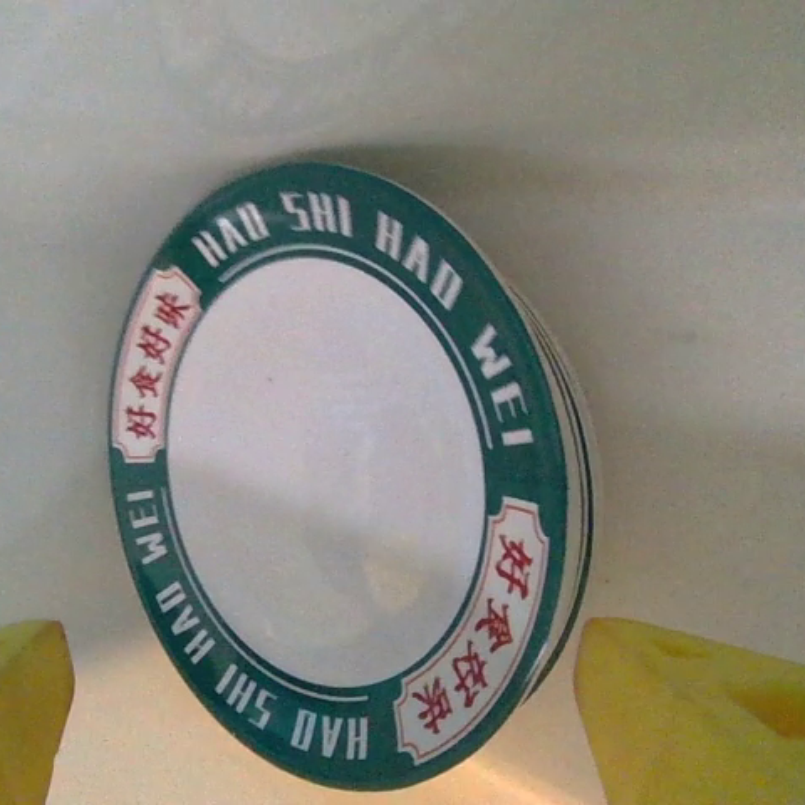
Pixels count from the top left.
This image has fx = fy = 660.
What's the distance between the gripper's fingertips and the top plate seen at (x=326, y=470)?
11.5 centimetres
